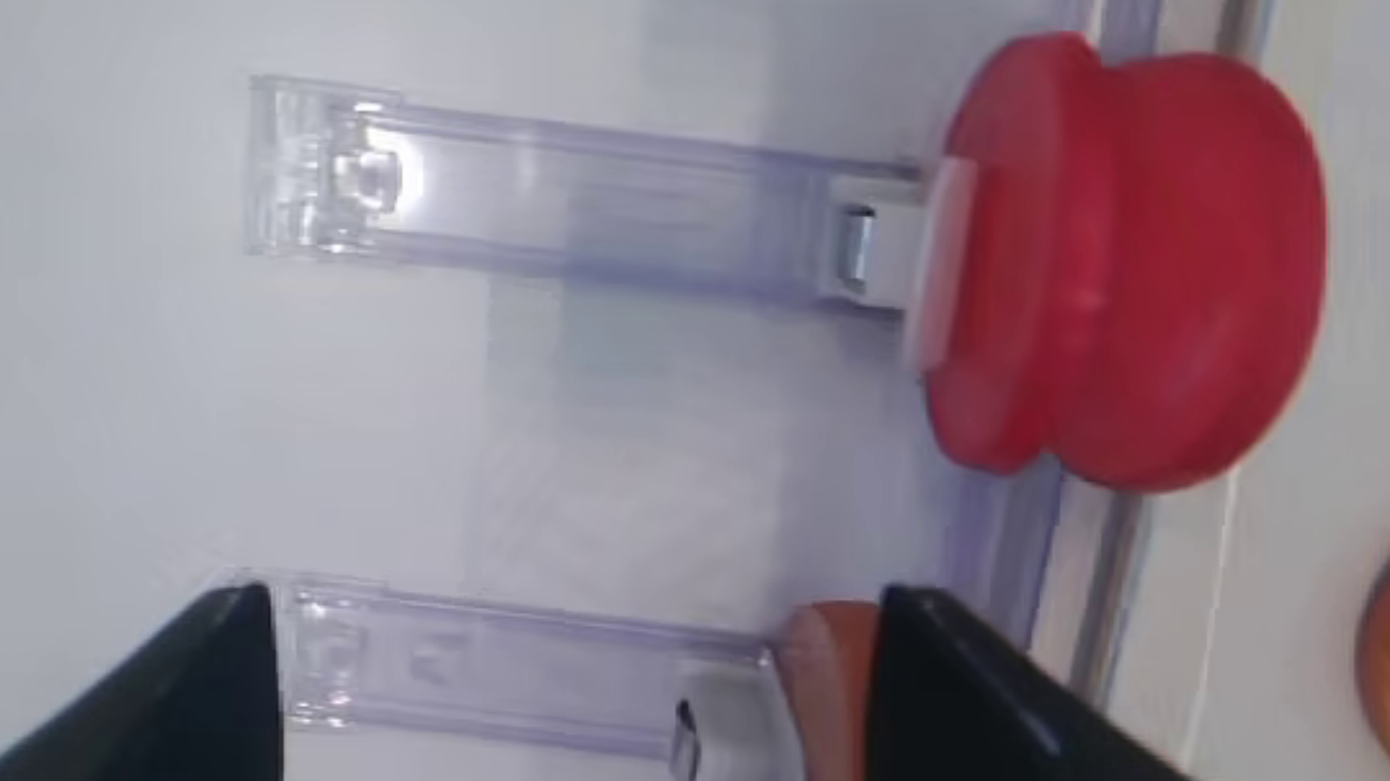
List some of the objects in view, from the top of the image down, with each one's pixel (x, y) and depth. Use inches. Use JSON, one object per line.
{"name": "clear plastic slider rail", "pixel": [336, 171], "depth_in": 11.1}
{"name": "red plastic knob", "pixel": [1143, 274], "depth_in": 8.3}

